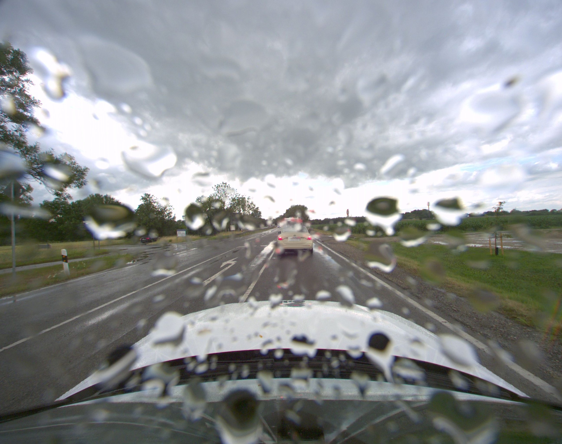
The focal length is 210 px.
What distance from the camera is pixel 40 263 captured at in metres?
12.4

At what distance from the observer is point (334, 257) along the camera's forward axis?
905 centimetres

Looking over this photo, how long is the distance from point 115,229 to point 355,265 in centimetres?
6231

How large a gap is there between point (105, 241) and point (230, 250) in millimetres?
42535

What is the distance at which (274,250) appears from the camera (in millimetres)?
11855

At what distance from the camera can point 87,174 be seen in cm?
1414

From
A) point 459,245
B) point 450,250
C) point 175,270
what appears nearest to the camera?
point 175,270

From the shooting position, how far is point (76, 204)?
48.9 meters

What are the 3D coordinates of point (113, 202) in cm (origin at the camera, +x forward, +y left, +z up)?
(5084, 4142, 446)

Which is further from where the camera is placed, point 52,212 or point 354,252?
point 52,212

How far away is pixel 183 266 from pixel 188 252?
634 cm

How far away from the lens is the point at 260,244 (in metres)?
16.4

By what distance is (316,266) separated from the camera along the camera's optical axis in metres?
7.19

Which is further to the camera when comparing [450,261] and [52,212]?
[52,212]

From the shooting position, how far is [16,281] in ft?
23.8

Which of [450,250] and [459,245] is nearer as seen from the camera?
[450,250]

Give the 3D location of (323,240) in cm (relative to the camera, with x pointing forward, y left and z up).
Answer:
(1873, -343, -175)

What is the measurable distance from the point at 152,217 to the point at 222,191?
16.3 m

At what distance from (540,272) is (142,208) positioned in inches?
2568

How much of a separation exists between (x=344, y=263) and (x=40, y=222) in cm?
6824

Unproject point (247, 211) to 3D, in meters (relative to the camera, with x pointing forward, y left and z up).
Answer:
(66.40, 11.72, 2.80)

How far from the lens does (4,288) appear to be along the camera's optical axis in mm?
6073

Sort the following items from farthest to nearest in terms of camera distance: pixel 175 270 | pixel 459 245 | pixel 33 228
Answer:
pixel 33 228, pixel 459 245, pixel 175 270
